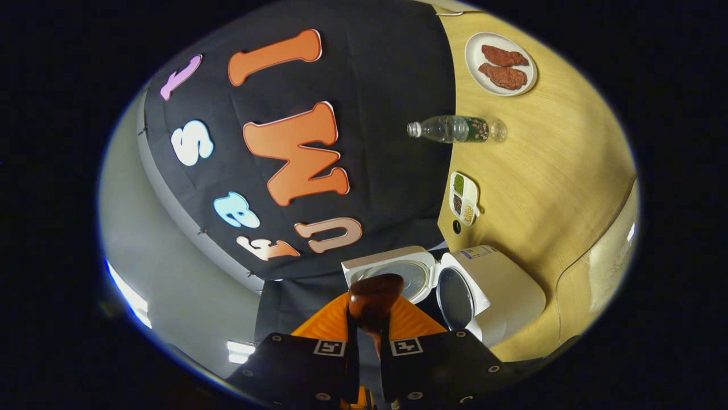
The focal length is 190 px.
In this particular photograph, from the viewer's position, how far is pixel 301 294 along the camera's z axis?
0.924 meters

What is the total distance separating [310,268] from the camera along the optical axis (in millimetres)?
856

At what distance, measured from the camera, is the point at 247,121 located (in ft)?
1.288

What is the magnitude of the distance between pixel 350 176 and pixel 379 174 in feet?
0.319

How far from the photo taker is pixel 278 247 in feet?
2.449

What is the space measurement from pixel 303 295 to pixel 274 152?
0.907 meters

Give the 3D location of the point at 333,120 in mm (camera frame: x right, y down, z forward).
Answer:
(-91, -277, 445)

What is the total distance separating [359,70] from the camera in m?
0.340

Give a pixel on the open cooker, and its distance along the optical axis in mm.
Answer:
[489,290], 208 mm

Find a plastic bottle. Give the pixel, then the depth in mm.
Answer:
(455, 129), 266 mm

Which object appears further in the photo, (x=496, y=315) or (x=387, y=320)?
(x=496, y=315)

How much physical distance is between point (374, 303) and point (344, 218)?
653 mm

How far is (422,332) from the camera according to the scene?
0.072 meters

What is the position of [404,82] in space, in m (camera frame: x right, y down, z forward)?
(0.104, -0.387, 0.371)

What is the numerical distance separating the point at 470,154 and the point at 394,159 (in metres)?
0.242

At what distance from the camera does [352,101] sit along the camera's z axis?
41.0cm

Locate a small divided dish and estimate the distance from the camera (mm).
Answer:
(463,198), 518 mm

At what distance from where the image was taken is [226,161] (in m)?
0.470

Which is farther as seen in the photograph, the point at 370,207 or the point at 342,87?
the point at 370,207

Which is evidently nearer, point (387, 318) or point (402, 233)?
point (387, 318)

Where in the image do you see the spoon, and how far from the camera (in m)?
(372, 296), 0.088 m
